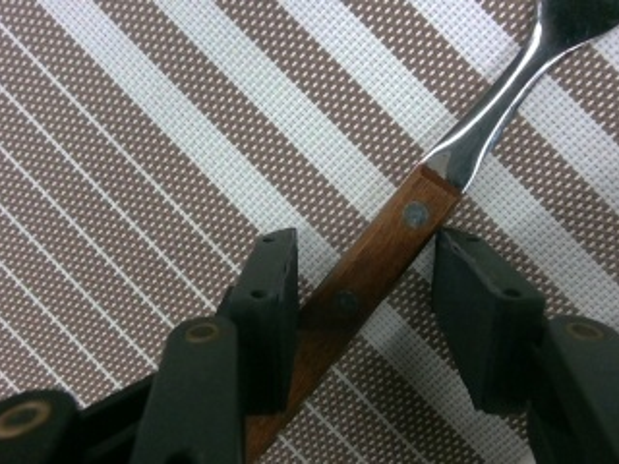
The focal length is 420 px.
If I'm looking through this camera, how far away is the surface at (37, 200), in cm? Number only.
12.7
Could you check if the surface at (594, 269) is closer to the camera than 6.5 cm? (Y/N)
N
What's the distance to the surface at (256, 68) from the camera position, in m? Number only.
0.114
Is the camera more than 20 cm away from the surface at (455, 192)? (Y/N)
N
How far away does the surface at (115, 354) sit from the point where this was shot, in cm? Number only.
12.7
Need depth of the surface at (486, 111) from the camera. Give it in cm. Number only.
10.5
